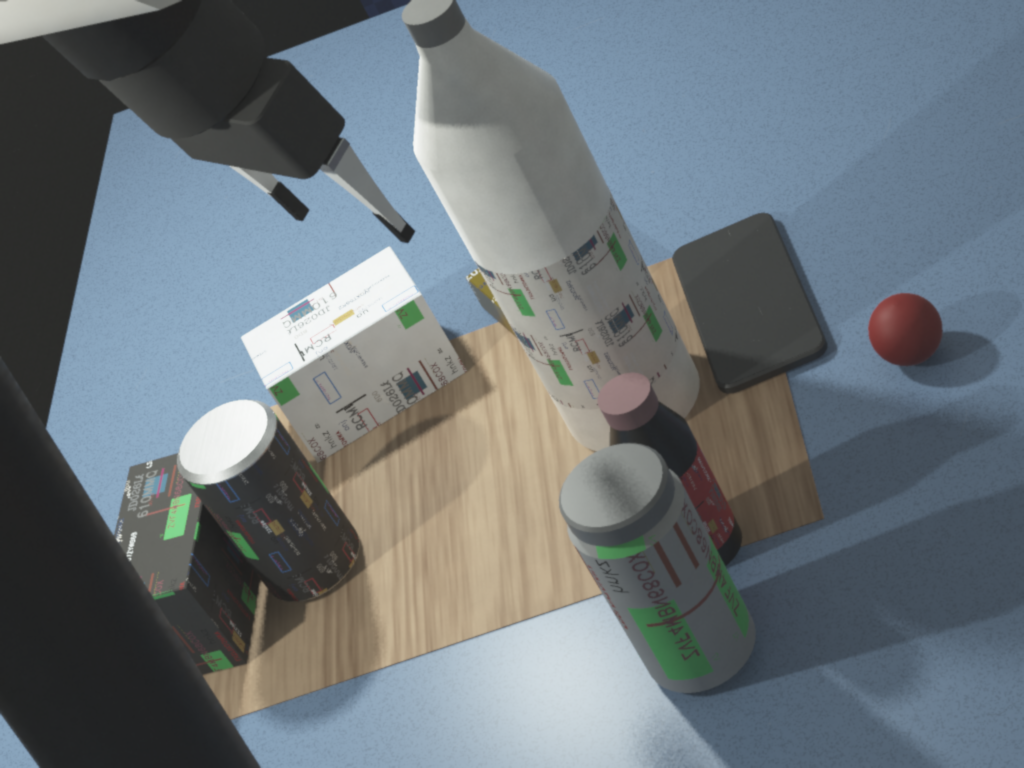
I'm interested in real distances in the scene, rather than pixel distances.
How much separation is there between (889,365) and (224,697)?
44.6 centimetres

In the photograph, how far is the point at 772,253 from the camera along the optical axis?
1310 mm

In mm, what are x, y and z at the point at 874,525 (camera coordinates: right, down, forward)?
(200, 78, 1132)

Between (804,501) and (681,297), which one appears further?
(681,297)

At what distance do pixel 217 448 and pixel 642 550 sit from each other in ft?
1.013

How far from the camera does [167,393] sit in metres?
1.482

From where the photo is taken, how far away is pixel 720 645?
3.526ft

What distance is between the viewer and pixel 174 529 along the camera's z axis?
1.245 meters

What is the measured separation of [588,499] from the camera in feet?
3.373

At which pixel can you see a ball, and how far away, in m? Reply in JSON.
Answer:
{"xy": [905, 329], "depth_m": 1.176}

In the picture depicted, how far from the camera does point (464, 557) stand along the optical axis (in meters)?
1.242

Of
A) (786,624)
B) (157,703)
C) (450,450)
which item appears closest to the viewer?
(157,703)

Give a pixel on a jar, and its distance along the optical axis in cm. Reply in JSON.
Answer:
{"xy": [657, 567], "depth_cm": 102.7}

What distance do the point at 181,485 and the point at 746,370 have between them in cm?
35.6

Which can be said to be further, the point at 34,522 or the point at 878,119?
the point at 878,119

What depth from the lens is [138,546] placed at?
1.247m

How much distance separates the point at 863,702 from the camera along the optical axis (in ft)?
3.453

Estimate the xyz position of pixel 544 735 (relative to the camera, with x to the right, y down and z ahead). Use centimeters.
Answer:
(1.8, 19.2, 112.1)

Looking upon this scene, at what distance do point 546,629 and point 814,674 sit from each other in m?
0.171
